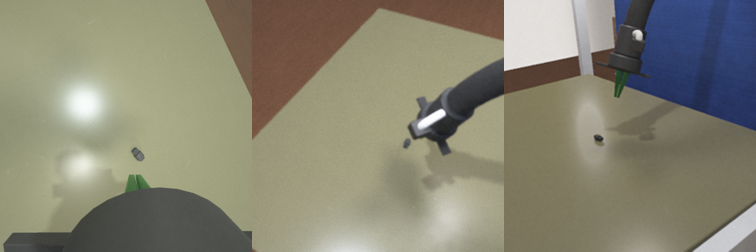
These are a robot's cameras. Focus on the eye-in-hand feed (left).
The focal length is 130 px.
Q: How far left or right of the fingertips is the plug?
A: 1.9 cm right
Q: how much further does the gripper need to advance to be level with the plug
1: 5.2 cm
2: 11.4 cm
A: 2
